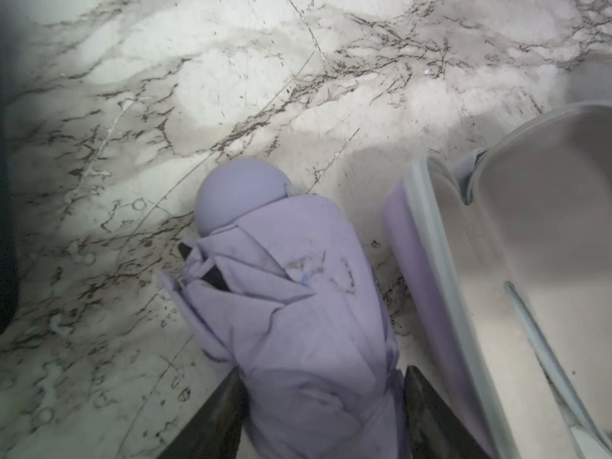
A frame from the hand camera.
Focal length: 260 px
Give the 3D distance separating point column 285, row 305 and point column 164, row 92. [metres] Digits only. 0.116
Point column 603, row 42 and point column 256, row 339: which one is nearer to the camera? point column 256, row 339
Is point column 285, row 305 further away from the camera than point column 363, row 159? Nope.
